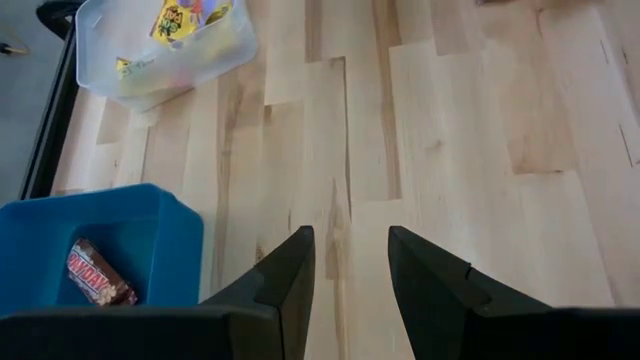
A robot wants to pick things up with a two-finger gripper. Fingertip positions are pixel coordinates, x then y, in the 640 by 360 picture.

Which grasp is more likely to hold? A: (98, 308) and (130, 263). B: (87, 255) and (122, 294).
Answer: A

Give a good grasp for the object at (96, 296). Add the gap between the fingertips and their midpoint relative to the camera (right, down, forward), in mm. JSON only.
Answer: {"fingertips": [[84, 311], [129, 241]], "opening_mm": 76, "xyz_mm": [-212, 92, 316]}

